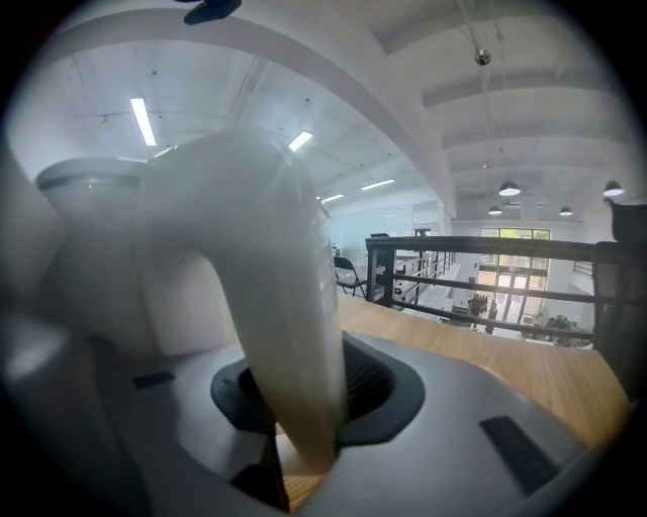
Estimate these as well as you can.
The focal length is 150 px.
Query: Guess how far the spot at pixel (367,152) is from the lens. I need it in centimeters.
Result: about 399.9 cm
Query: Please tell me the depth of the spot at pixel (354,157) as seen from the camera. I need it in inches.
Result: about 167.5 in
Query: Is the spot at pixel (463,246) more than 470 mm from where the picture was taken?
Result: yes
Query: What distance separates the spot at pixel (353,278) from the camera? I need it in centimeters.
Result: about 229.6 cm
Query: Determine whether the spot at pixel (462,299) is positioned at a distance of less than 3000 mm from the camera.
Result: no
